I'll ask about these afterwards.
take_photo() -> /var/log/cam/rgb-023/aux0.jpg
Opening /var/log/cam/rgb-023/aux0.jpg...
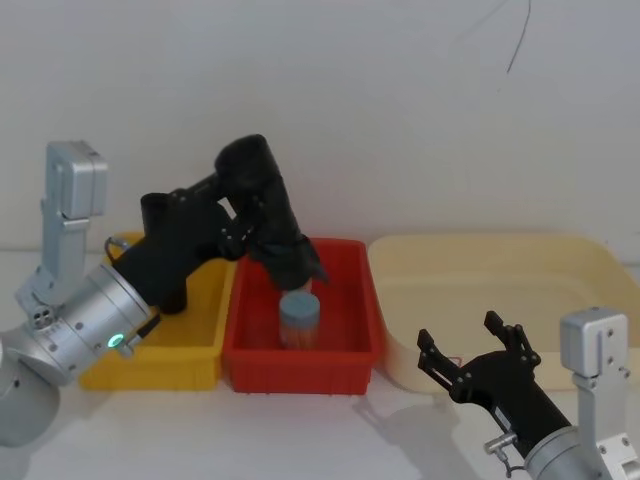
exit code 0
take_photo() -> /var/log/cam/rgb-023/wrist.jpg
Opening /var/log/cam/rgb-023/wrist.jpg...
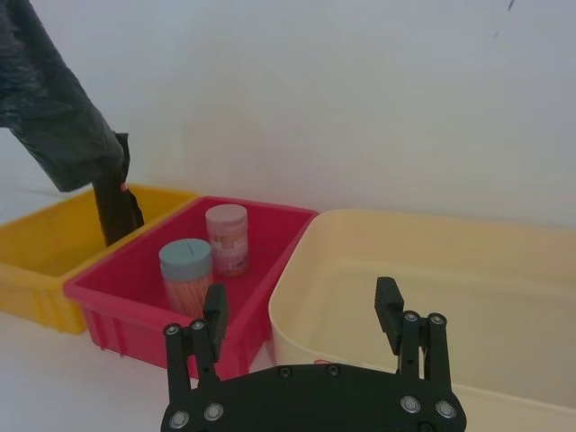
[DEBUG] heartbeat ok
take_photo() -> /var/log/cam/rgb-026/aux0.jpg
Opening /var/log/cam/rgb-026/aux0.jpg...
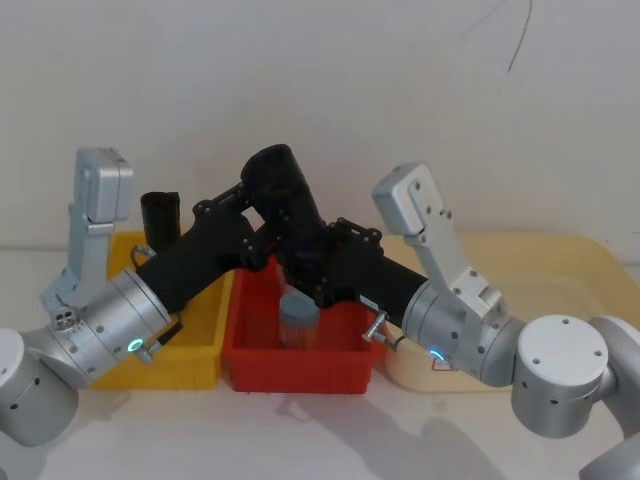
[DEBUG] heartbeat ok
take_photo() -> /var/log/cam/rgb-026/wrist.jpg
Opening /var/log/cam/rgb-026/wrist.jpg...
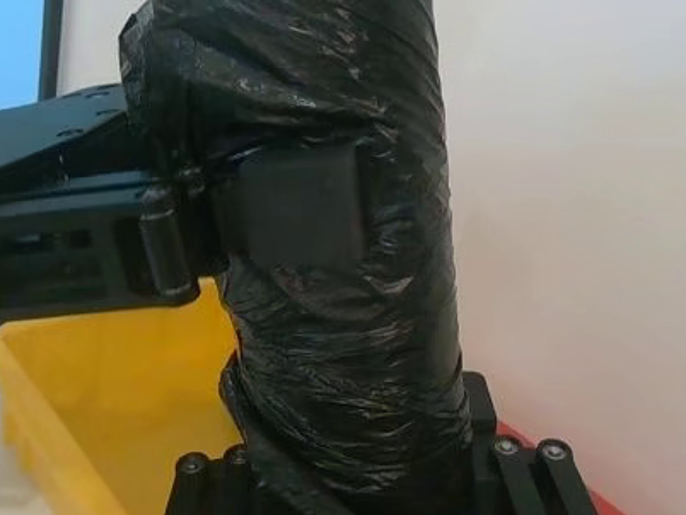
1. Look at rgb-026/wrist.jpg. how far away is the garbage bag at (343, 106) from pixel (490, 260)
I'd say 382 millimetres.
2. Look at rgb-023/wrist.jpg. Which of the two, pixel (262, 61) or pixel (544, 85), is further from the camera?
That's pixel (262, 61).
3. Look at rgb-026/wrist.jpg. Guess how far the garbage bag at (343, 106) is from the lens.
Depth: 102 millimetres.
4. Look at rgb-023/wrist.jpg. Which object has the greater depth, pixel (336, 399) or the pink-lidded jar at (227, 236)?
That would be the pink-lidded jar at (227, 236).
